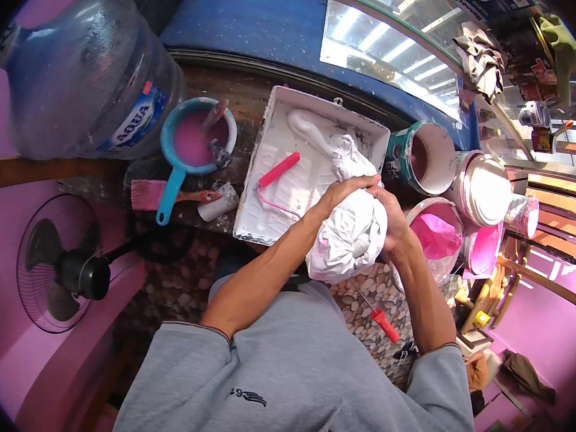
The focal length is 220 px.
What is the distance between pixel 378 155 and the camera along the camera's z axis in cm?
48.4

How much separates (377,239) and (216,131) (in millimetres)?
344

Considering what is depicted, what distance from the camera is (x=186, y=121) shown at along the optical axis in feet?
1.237

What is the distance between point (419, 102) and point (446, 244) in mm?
390

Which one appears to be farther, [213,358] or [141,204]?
[141,204]

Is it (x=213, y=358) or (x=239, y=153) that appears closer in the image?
(x=213, y=358)

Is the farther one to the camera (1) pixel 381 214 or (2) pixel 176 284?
(2) pixel 176 284

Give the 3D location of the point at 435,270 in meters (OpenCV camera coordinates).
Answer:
(0.404, 0.148, 0.496)

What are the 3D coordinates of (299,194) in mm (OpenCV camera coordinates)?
(27, -50, 499)

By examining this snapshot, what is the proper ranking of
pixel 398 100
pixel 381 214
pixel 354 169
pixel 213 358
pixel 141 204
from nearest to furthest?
pixel 213 358 < pixel 381 214 < pixel 354 169 < pixel 141 204 < pixel 398 100

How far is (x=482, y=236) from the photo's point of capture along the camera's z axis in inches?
20.52

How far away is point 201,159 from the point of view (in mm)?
411

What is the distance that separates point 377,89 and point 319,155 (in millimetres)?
231

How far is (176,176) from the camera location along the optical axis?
36.4cm

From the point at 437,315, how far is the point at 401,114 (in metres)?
0.466

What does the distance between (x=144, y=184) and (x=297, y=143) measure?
348 millimetres

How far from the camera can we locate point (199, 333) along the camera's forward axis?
0.224 metres

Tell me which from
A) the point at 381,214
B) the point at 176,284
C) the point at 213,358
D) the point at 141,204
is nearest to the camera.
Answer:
the point at 213,358

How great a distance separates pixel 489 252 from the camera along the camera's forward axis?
48.0 centimetres

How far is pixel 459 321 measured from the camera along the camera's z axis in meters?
1.570

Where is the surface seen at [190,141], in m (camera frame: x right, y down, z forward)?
(-0.195, -0.151, 0.395)

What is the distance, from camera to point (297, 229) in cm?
31.5

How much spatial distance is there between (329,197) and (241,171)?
0.258 meters
